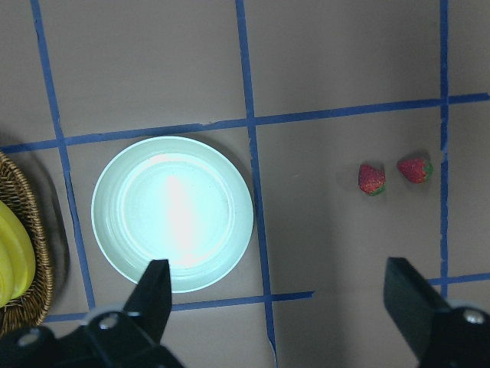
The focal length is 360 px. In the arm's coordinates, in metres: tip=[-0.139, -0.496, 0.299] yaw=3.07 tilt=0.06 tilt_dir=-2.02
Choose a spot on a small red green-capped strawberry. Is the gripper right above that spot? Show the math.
Small red green-capped strawberry: pixel (371, 178)
Going straight down, the gripper lands at: (260, 178)
Gap right in the picture ≈ 0.134 m
Gap up in the picture ≈ 0.002 m
Picture right, in the arm's axes = (cos(yaw), sin(yaw)) = (cos(3.07), sin(3.07)) = (-0.997, 0.072)
Picture up, in the arm's axes = (-sin(yaw), cos(yaw)) = (-0.072, -0.997)
Move = gap right × picture right + gap up × picture up = 0.134 × (-0.997, 0.072) + 0.002 × (-0.072, -0.997) = (-0.134, 0.008) m
Goal = tip + move = (-0.139, -0.496) + (-0.134, 0.008) = (-0.273, -0.488) m
Length of the move = √((-0.134)² + 0.008²) = 0.134 m
Lined up (within 0.02 m)? 0.134 ≥ 0.02, so no
